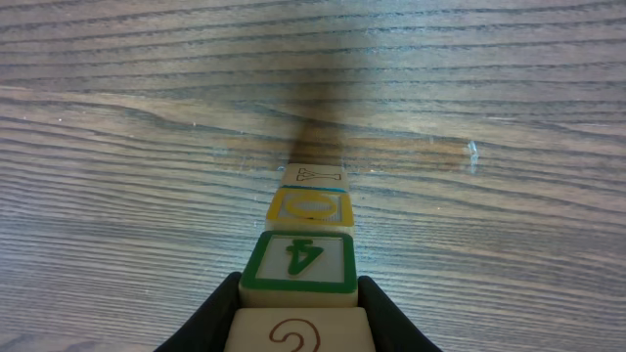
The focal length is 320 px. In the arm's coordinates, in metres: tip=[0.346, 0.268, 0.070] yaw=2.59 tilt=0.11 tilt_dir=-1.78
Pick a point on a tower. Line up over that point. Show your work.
Tower: pixel (310, 208)
Spot straight below the gripper: (316, 195)
Error right in the image ≈ -0.001 m
Error up in the image ≈ 0.015 m, ignoring height (the point only appears below the landing spot because of the viewpoint)
Image right, in the arm's axes = (cos(yaw), sin(yaw)) = (cos(2.59), sin(2.59)) = (-0.852, 0.524)
Image up, in the arm's axes = (-sin(yaw), cos(yaw)) = (-0.524, -0.852)
Move = error right * image right + error up * image up = -0.001 * (-0.852, 0.524) + 0.015 * (-0.524, -0.852) = (-0.007, -0.013) m
New position = tip + move = (0.346, 0.268) + (-0.007, -0.013) = (0.339, 0.255) m
Length of the move = sqrt((-0.007)^2 + (-0.013)^2) = 0.015 m
Lined up to begin with (within 0.02 m)? 0.015 < 0.02, so yes
